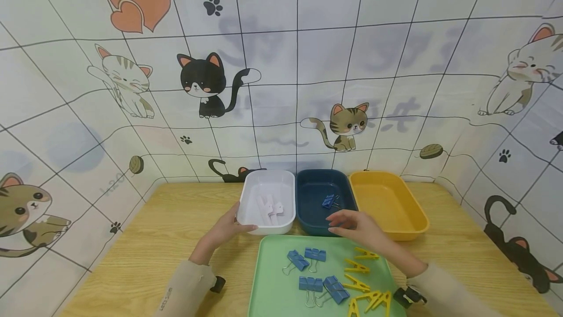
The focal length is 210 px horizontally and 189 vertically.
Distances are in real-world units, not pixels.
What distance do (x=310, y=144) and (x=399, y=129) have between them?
0.26 meters

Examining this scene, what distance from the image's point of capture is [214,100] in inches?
20.73

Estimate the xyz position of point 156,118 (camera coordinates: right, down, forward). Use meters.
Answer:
(-0.327, -0.123, 0.561)

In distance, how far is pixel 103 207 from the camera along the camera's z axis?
539mm

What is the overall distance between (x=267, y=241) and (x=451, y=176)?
59.6 cm

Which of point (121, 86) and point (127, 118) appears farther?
point (127, 118)

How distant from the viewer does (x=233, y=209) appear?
535mm

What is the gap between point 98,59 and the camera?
0.46 meters

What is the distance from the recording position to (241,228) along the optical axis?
1.646 feet

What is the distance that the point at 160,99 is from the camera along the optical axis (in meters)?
0.52

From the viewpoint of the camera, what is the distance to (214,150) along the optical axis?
0.64 m

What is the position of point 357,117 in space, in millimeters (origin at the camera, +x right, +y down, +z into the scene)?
(217, -129, 573)

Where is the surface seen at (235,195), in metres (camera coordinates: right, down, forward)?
(-0.145, 0.138, 0.714)

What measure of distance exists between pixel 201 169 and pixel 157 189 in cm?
18.2

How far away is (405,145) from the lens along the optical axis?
63.4 centimetres

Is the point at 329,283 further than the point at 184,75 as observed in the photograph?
No

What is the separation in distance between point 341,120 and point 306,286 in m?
0.46

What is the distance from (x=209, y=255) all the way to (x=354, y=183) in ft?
1.56

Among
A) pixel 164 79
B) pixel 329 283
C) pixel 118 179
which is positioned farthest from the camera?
pixel 118 179

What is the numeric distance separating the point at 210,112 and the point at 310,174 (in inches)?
15.02

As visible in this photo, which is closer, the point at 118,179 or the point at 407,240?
the point at 407,240

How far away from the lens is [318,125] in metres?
0.59

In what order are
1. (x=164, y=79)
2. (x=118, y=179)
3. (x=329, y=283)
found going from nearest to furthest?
(x=329, y=283), (x=164, y=79), (x=118, y=179)
